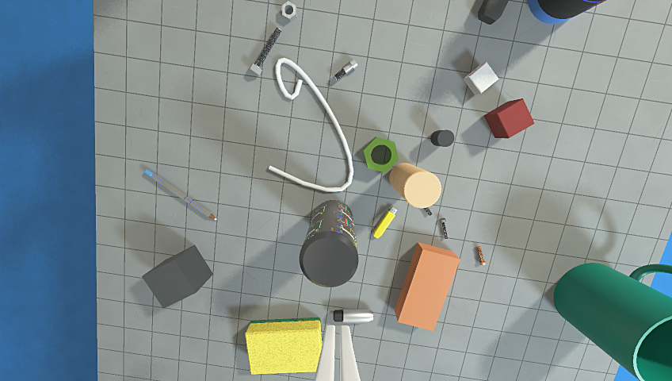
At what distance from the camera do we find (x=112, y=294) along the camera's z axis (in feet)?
1.351

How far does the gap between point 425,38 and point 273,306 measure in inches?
15.87

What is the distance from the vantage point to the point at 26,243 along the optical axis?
4.175 feet

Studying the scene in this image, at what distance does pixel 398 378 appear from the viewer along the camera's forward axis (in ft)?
1.403

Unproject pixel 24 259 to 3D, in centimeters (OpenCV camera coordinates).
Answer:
(-139.6, 30.7, 128.7)

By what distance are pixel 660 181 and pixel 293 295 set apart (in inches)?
19.68

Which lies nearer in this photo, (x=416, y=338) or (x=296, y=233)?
(x=296, y=233)

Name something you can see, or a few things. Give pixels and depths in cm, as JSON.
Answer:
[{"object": "block", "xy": [425, 286], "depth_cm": 37.1}, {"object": "can", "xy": [330, 246], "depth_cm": 24.9}, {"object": "cylinder", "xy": [415, 185], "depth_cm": 28.4}, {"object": "bolt", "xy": [444, 227], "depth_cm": 37.7}, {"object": "nut", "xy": [387, 162], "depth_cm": 35.0}, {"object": "plug", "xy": [384, 222], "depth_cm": 37.4}]

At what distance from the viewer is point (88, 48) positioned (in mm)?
1114

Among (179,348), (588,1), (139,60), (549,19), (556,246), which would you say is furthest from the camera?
(179,348)

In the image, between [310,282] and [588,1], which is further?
[310,282]

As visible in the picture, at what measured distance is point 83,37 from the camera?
3.631 feet

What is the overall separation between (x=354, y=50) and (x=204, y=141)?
0.717 feet

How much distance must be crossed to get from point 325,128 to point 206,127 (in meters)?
0.151

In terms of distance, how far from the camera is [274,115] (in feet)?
1.182

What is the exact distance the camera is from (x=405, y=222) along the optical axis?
0.382 meters

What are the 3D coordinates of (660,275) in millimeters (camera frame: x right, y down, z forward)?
(1396, 366, 1236)

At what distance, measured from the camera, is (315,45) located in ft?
1.128
